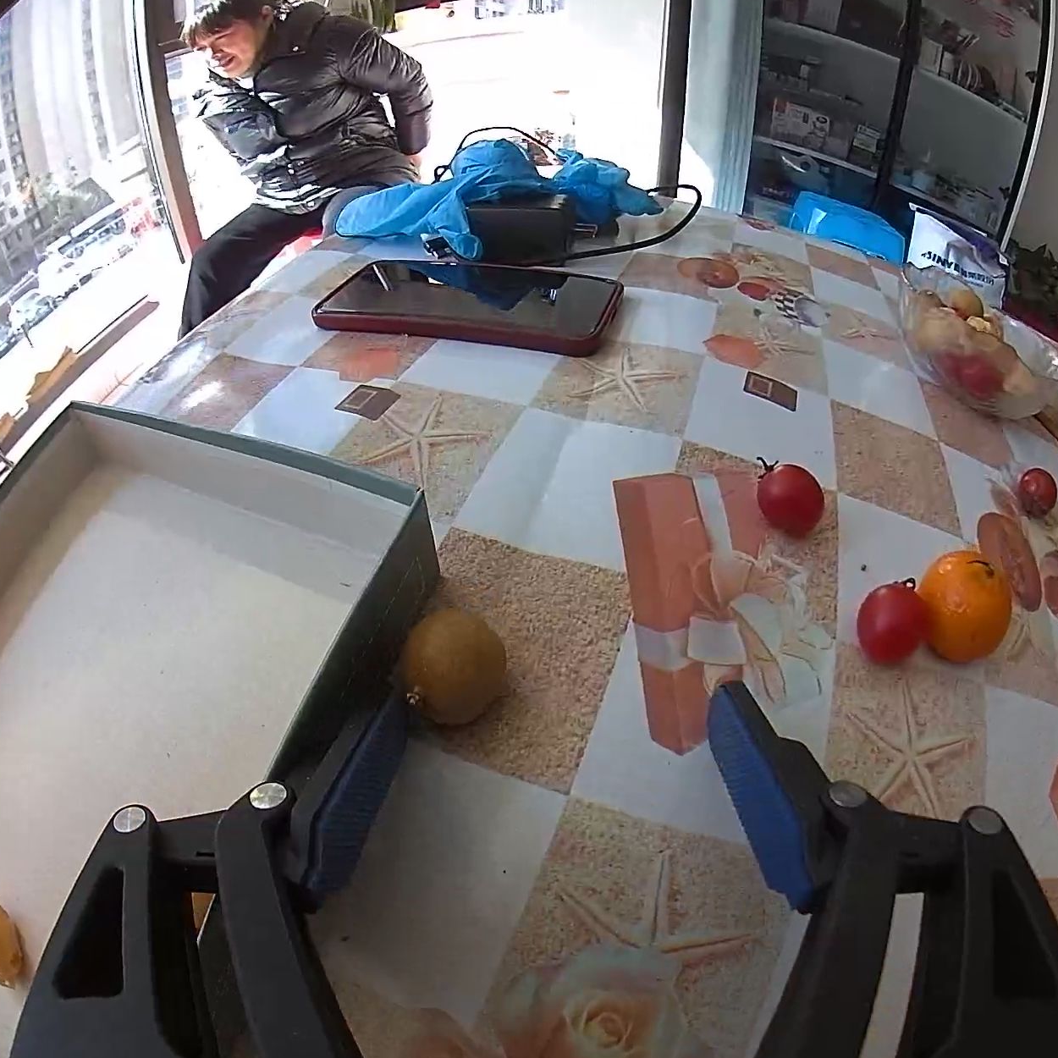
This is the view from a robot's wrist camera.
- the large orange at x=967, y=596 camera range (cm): 11.9
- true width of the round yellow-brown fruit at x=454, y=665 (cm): 2.5
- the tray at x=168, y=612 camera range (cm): 13.5
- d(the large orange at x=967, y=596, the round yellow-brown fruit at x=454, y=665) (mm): 145
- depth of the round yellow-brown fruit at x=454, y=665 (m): 0.114
